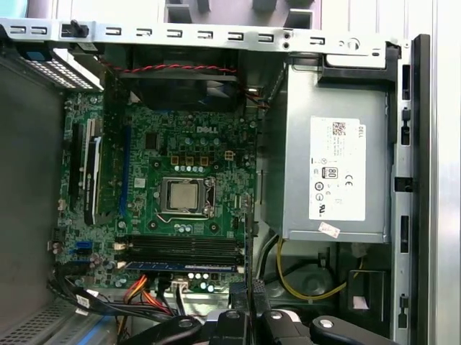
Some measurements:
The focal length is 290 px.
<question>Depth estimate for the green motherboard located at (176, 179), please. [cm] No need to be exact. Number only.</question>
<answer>35</answer>
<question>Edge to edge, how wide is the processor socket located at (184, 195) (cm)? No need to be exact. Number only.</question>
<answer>4</answer>
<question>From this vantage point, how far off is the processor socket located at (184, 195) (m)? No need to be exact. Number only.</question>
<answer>0.35</answer>
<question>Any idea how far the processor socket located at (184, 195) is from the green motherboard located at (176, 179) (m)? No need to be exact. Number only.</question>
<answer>0.02</answer>
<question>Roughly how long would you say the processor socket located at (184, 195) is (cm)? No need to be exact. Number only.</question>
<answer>7</answer>
